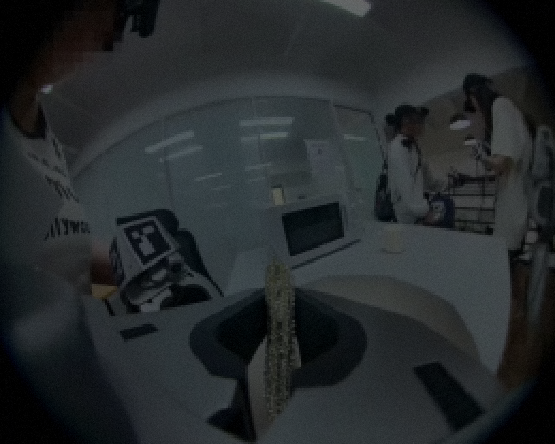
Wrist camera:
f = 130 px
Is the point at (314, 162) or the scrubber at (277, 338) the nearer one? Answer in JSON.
{"estimate": "scrubber at (277, 338)"}
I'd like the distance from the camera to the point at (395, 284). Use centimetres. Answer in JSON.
{"estimate_cm": 16.6}
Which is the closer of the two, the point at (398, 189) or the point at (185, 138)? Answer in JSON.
{"estimate": "point at (398, 189)"}
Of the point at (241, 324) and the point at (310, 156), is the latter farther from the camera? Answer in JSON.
{"estimate": true}
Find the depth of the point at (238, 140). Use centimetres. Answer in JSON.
{"estimate_cm": 126.6}
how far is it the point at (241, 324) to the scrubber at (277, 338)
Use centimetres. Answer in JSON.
{"estimate_cm": 3.2}
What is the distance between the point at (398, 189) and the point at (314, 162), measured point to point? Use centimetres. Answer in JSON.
{"estimate_cm": 103.5}
